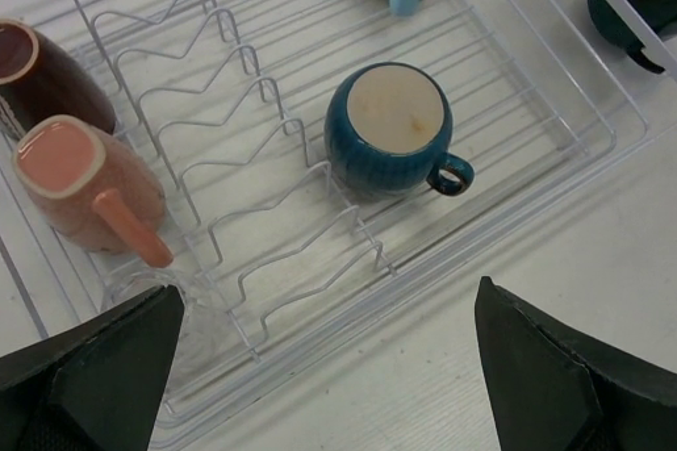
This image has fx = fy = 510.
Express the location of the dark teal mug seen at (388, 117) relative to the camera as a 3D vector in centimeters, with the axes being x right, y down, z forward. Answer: 2.3, -7.0, 32.0
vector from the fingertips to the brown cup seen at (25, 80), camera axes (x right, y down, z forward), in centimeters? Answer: -17.2, -10.7, 13.2
